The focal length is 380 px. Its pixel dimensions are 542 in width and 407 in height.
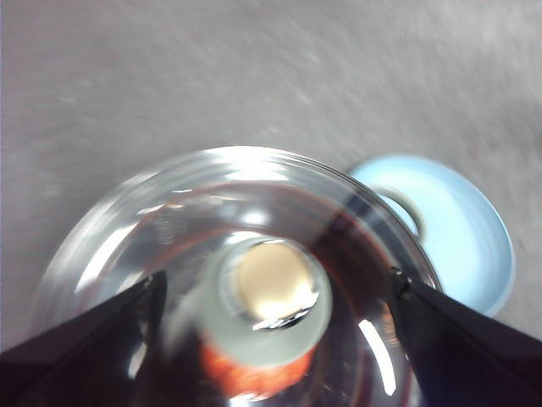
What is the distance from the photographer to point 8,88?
445 mm

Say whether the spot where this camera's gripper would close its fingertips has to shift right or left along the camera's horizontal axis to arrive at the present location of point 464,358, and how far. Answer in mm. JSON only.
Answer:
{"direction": "right", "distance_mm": 43}

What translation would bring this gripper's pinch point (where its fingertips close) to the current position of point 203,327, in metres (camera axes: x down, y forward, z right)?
(0.035, 0.060, -0.037)

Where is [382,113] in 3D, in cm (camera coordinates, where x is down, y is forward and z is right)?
(-12.4, 52.5, 14.3)

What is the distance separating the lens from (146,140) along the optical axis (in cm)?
43.9

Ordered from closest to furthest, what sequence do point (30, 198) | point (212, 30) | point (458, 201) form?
1. point (30, 198)
2. point (458, 201)
3. point (212, 30)

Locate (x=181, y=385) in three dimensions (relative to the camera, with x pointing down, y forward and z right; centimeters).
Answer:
(12.5, 26.7, -6.6)

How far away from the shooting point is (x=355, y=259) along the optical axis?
0.962ft

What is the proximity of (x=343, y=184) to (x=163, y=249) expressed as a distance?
141mm

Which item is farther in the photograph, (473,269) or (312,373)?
(473,269)

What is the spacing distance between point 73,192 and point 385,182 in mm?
344

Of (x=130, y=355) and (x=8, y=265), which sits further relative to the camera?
(x=8, y=265)

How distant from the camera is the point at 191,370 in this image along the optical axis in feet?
0.881

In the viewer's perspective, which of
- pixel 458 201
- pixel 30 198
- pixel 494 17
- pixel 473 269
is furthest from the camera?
pixel 494 17

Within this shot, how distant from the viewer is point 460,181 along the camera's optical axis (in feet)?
1.510

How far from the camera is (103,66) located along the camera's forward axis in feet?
1.584

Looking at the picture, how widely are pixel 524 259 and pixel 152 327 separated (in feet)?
1.515

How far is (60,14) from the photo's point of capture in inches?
20.37

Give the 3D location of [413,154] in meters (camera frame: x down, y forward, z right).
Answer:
(-0.064, 0.497, 0.176)

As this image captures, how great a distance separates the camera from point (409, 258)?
0.263 meters

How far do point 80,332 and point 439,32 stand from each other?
70.4 centimetres

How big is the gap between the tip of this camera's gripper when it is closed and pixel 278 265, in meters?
0.054

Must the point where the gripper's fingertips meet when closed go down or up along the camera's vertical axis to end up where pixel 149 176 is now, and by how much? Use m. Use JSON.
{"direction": "up", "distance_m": 0.045}

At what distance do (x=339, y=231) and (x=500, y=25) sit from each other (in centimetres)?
61.7

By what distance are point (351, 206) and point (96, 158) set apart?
28.8 cm

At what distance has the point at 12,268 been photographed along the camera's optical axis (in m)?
0.349

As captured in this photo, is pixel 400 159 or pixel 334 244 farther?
pixel 400 159
